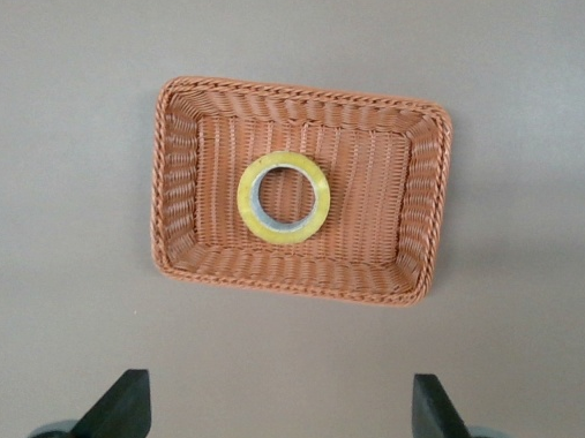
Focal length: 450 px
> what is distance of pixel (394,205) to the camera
57.5 centimetres from the camera.
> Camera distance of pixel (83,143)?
Close to 60.7 centimetres.
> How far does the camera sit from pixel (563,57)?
Somewhere near 53.6 centimetres.
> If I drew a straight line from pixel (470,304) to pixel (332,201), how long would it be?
Roughly 23.4 centimetres in a straight line.
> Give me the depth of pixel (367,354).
Depth: 61.6 centimetres.
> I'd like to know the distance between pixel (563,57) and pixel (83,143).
That's roughly 62.3 centimetres.
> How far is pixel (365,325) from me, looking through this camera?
Looks like 61.0 centimetres.
